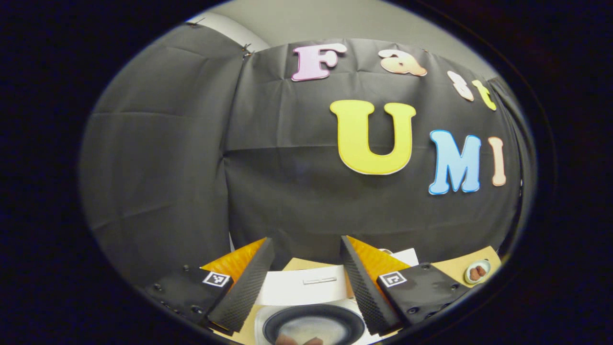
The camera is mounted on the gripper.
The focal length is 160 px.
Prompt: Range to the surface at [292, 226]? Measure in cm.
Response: ~60.6 cm

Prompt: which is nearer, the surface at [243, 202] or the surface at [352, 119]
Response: the surface at [352, 119]

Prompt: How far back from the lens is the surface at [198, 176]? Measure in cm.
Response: ~53.5 cm

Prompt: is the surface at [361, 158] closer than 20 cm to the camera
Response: no

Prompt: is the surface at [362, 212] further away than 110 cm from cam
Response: no

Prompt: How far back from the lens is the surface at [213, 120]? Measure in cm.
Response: ~60.2 cm

